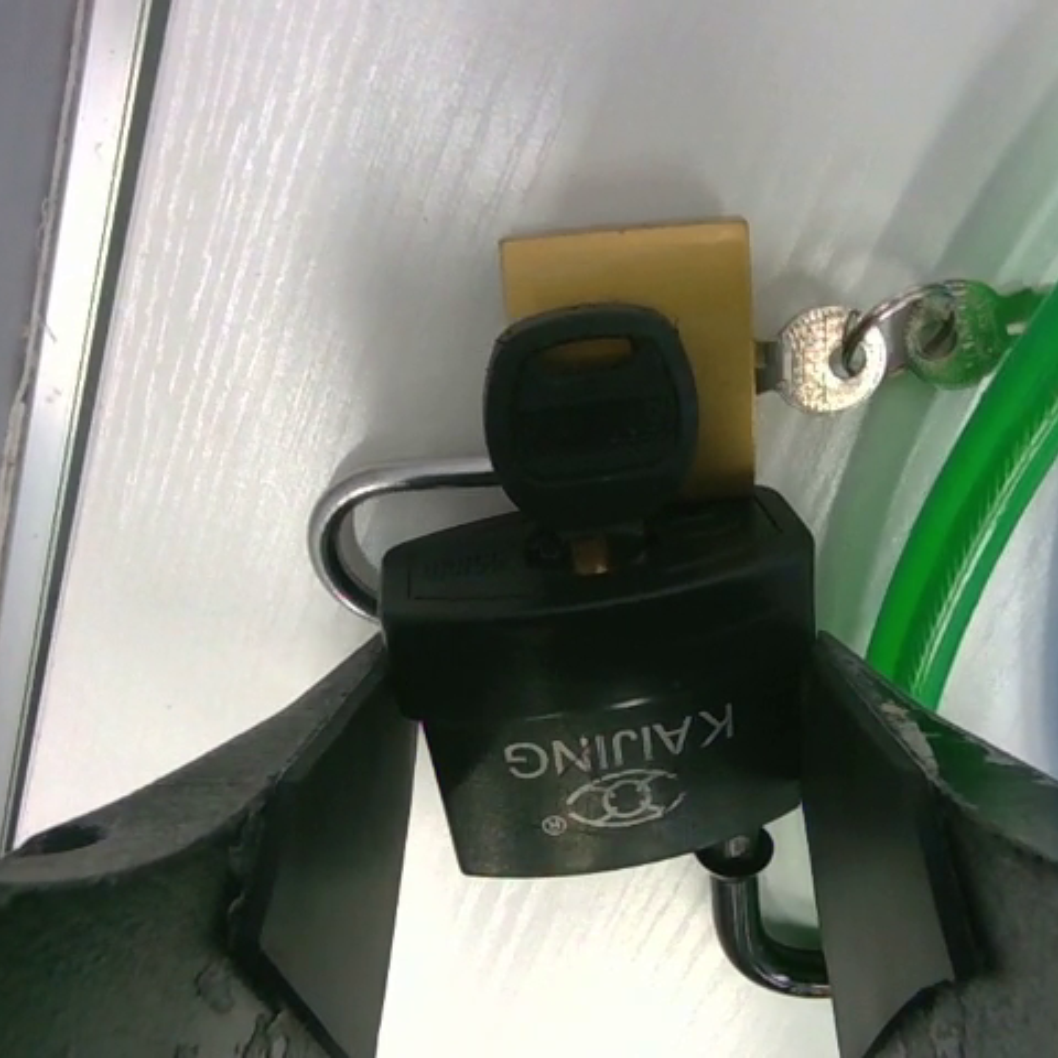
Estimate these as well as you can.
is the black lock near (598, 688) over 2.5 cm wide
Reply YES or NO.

YES

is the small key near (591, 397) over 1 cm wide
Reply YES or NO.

YES

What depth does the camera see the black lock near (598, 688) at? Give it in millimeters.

121 mm

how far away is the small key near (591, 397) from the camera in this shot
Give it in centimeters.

11.4 cm

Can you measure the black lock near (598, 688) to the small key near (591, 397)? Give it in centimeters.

3.7 cm

